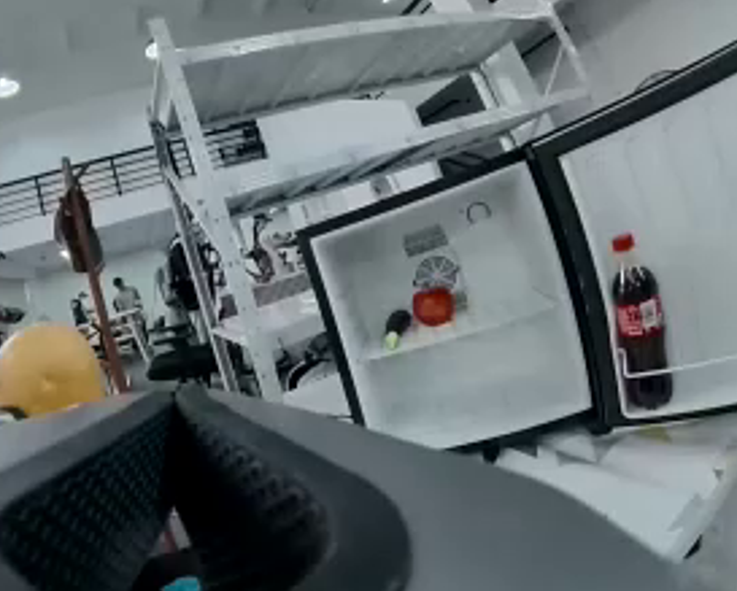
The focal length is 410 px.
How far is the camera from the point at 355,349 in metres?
0.780

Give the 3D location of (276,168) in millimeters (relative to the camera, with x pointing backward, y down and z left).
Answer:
(-1067, -340, 233)

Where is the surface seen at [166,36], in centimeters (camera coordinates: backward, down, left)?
(-90.1, -73.4, 52.2)

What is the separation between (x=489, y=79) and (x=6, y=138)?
6.501 m

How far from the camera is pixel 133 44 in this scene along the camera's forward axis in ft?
12.475

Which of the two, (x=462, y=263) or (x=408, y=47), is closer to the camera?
(x=462, y=263)

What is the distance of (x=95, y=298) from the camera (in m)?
1.020

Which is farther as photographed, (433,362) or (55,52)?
(55,52)

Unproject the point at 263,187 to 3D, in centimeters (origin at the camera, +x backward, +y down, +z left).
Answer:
(-106.9, -28.9, 27.2)

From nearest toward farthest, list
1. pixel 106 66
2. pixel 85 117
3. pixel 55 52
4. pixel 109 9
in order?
1. pixel 109 9
2. pixel 55 52
3. pixel 106 66
4. pixel 85 117

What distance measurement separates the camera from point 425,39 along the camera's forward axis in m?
1.556

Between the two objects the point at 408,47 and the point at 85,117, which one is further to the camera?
the point at 85,117

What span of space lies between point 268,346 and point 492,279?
0.547 m

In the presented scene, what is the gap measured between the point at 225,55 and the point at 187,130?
11.00 inches

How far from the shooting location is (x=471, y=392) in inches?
35.24

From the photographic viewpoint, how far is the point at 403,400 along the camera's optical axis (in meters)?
0.904

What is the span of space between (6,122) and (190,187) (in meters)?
5.654

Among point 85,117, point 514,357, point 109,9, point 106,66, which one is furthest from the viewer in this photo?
point 85,117

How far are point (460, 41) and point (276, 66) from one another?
0.971m

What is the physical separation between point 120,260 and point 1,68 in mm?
3152

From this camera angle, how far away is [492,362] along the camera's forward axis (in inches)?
34.83

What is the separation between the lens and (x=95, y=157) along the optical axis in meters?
4.845

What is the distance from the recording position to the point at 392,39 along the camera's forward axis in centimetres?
142.0
